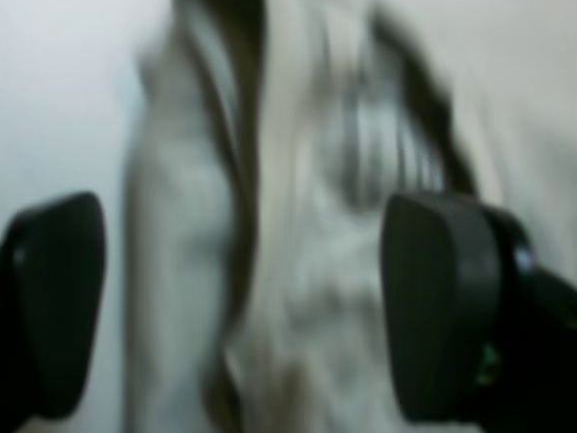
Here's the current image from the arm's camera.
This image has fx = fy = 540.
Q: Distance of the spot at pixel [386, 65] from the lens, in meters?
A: 0.24m.
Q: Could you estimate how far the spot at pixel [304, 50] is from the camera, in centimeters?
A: 22cm.
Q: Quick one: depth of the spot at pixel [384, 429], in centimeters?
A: 23cm.
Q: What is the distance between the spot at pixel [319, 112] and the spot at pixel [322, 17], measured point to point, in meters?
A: 0.04m.
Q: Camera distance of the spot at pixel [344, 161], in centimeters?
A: 23cm.
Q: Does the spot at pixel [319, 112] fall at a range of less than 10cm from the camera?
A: No.
